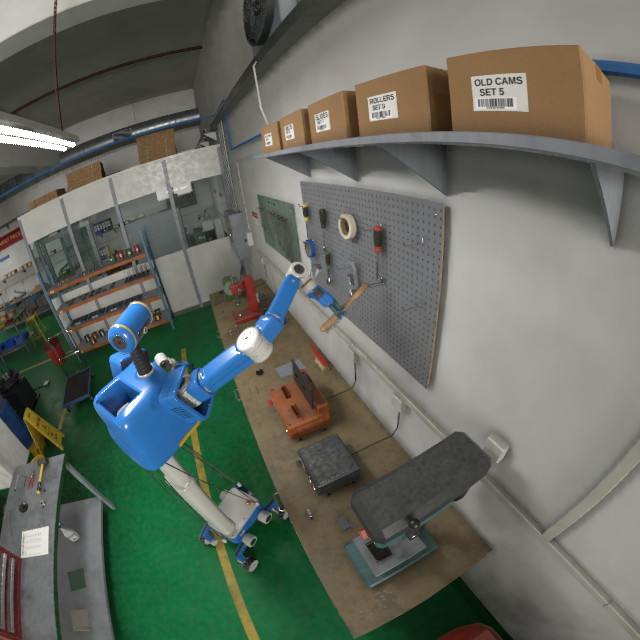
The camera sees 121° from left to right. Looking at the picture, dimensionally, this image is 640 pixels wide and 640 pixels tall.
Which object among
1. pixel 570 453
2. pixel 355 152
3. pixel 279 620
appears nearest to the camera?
pixel 570 453

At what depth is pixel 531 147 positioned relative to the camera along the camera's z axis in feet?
0.891

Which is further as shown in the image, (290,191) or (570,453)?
(290,191)

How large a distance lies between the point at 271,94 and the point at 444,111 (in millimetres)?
1705

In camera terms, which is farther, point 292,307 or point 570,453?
point 292,307

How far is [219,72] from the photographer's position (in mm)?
2758

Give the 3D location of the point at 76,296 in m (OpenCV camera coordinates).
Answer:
(-4.106, -0.396, 3.940)

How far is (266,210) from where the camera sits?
2.558 meters

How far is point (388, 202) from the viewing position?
3.247 feet

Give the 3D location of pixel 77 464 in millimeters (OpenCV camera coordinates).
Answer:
(-2668, 1590, 2303)

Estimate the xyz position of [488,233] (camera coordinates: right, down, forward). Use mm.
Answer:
(437, -224, 680)

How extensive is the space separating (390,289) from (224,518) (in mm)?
1610

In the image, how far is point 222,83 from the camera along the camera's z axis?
277.0 cm

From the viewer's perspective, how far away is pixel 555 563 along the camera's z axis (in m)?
0.590

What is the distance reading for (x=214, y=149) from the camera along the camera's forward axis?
400.0 centimetres

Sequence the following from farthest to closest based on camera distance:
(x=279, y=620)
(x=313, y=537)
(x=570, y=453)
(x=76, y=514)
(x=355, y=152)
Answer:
(x=76, y=514) → (x=279, y=620) → (x=313, y=537) → (x=355, y=152) → (x=570, y=453)

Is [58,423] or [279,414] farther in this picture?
[58,423]

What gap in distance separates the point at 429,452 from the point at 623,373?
0.571 metres

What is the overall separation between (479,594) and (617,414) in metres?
1.560

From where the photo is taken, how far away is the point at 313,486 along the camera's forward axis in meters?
1.366

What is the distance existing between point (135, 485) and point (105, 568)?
0.893m

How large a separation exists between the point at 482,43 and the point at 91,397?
4711 mm

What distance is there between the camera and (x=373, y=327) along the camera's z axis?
1.409m
